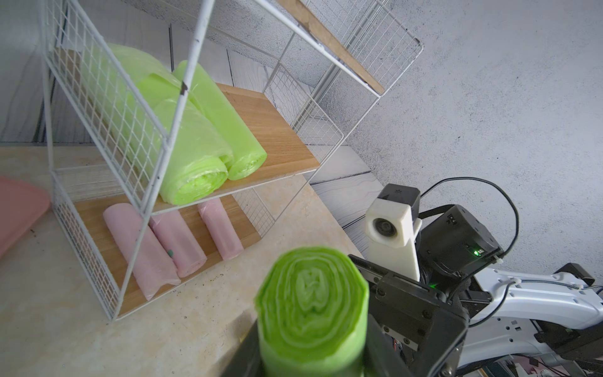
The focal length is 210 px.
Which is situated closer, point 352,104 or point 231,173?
point 231,173

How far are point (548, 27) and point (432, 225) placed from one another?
0.652 meters

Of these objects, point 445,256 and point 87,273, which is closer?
point 445,256

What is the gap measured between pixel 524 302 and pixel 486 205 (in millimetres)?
412

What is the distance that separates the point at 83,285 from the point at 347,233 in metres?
0.734

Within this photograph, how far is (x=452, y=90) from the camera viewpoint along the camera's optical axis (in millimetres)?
613

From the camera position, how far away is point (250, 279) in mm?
457

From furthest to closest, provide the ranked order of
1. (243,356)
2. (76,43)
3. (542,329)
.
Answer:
(542,329), (76,43), (243,356)

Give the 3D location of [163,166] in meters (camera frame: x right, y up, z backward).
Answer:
(-0.099, 0.021, -0.143)

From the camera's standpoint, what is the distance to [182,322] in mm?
341

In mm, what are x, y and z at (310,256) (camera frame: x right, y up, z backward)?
(1, -22, -87)

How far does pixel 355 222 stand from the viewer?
831 mm

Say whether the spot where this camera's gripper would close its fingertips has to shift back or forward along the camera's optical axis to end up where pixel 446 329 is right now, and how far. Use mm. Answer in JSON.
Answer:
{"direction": "forward", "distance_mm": 58}

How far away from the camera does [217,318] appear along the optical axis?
0.375m

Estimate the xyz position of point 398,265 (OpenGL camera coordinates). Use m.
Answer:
(0.085, -0.058, -0.200)

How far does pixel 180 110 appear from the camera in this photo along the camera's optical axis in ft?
0.398

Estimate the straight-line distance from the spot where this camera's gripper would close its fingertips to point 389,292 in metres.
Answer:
0.119

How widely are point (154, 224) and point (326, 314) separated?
0.387m

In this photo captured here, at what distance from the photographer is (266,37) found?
1.686ft

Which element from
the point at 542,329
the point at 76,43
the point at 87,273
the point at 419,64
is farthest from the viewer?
the point at 419,64

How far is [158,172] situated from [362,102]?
0.731 m

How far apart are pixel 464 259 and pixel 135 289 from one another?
0.432 metres

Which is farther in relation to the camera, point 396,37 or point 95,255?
point 396,37

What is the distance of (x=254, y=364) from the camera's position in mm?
68

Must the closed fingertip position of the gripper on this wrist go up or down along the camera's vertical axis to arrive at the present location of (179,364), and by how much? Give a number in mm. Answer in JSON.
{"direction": "down", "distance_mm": 175}

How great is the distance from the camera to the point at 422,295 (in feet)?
0.586

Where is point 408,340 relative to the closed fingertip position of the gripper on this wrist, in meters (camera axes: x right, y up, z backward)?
(0.089, -0.067, -0.094)
